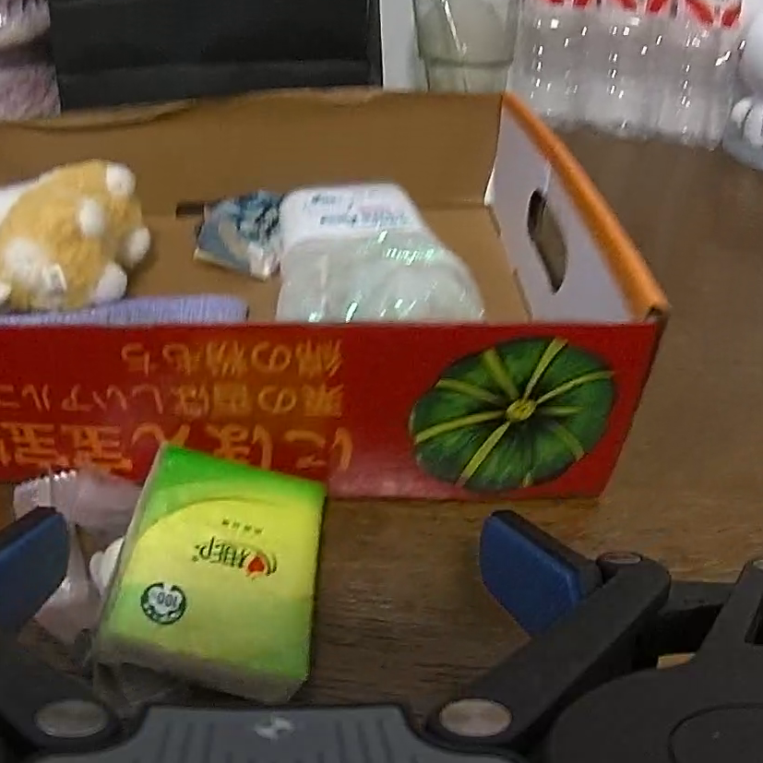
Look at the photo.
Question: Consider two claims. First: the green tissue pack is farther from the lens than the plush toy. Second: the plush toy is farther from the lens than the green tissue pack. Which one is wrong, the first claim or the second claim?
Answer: the first claim

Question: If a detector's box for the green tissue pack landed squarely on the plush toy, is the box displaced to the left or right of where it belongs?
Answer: left

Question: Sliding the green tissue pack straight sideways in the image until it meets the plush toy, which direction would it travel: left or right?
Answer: left

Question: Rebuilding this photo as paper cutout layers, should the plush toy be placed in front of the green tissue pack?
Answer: no

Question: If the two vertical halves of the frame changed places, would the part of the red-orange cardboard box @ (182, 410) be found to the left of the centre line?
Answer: no

